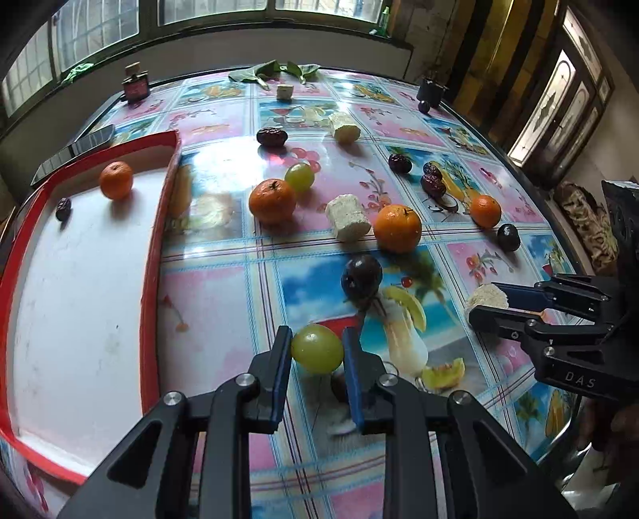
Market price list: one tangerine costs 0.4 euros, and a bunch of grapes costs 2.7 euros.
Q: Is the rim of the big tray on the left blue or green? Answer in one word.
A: Red
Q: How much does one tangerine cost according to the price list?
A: One tangerine costs 0.4 euros.
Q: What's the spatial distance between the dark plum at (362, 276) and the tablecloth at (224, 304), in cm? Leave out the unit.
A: 8.4
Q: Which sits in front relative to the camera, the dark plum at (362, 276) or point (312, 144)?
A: dark plum at (362, 276)
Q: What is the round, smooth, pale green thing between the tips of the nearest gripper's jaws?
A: A green grape
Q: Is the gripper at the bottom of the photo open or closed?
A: The gripper is open, with a gap between its two jaws.
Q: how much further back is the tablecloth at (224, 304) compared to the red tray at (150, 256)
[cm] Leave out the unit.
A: 2.2
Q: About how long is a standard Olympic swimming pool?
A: A standard Olympic swimming pool is 50 metres long.
